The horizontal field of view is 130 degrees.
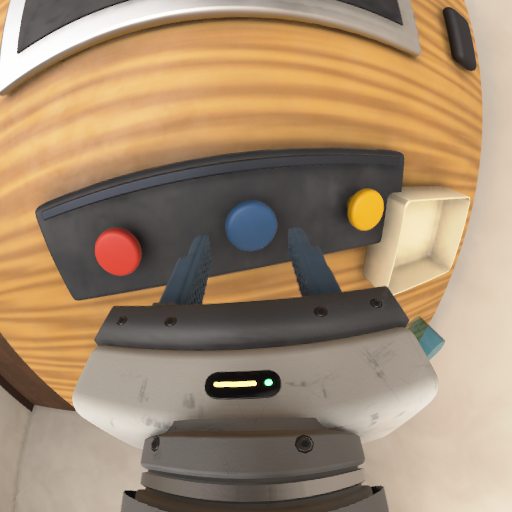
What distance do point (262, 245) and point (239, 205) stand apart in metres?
0.04

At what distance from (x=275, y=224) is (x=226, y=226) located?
41 millimetres

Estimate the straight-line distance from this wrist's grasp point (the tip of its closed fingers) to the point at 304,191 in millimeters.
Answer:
85

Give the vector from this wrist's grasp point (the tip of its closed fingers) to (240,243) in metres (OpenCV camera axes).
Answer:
(-0.008, -0.001, 0.026)

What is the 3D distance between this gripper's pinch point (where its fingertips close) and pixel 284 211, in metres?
0.07

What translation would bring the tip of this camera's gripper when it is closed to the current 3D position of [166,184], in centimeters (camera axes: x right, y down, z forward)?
(-6.8, -4.9, 0.6)

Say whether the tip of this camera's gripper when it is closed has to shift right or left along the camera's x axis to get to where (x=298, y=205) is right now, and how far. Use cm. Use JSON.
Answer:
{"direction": "right", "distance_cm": 4.6}

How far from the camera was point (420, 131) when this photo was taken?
0.747 ft

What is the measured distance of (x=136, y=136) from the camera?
17.2 centimetres

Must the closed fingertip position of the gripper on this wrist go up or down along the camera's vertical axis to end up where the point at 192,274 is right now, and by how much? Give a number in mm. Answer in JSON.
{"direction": "down", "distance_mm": 19}

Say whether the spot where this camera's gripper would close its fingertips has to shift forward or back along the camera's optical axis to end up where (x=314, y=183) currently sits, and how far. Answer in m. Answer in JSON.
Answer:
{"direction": "forward", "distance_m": 0.042}

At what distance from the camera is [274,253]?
0.763 feet

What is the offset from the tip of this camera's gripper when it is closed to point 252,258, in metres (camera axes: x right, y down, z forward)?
(0.001, 0.012, 0.066)

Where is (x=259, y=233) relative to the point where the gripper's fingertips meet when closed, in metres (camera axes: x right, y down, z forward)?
(0.008, -0.010, 0.025)

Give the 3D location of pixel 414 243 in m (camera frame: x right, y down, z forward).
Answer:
(0.270, -0.021, 0.320)

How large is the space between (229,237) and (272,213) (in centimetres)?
4.1

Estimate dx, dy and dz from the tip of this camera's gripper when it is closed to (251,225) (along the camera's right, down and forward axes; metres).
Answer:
(0.001, -0.016, 0.020)

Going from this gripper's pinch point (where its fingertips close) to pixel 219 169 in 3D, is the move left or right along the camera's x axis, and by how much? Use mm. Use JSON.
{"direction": "left", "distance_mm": 25}

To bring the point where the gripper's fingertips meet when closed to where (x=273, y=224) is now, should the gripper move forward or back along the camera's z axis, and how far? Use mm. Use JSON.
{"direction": "forward", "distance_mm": 24}

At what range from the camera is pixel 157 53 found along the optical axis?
0.14 m
